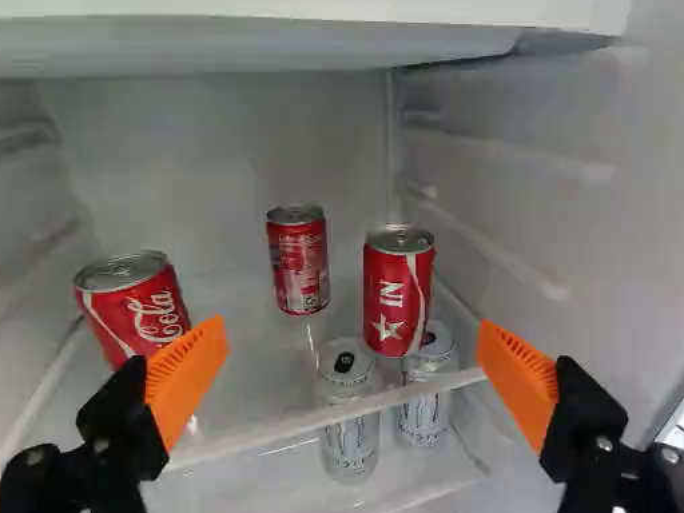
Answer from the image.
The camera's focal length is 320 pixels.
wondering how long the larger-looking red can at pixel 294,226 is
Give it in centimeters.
10.9 cm

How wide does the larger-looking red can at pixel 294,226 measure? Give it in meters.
0.053 m

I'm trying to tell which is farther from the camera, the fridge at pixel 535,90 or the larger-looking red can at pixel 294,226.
the larger-looking red can

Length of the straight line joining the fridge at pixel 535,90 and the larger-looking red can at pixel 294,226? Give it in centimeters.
21.2 cm

